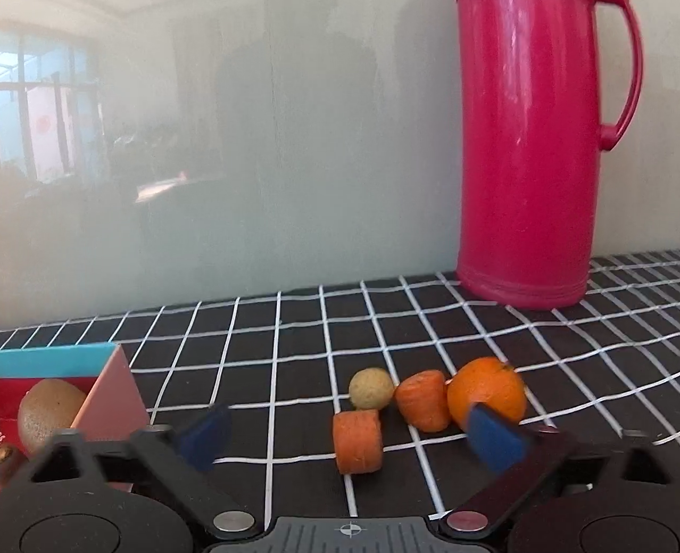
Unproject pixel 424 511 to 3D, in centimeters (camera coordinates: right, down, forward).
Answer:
(3.8, 10.5, 15.4)

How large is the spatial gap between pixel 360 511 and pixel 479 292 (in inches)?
9.46

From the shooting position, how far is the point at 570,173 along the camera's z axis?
282 mm

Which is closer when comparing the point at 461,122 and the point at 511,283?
the point at 511,283

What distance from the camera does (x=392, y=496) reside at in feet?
0.538

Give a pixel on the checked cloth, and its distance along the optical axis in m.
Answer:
(618, 348), 0.249 m

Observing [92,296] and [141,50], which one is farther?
[92,296]

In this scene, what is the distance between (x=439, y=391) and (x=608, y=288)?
0.267 metres

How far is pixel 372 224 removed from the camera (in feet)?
1.342

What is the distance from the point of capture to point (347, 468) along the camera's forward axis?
169 mm

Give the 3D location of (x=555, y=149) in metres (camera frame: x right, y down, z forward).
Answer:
(0.172, -0.107, 0.277)

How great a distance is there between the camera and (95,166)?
353 mm

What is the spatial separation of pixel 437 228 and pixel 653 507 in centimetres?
38.4

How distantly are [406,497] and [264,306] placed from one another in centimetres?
23.0

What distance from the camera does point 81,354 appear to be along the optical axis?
0.632 ft

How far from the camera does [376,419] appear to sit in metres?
0.176

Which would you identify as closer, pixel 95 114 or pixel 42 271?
pixel 95 114

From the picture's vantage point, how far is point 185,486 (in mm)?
67
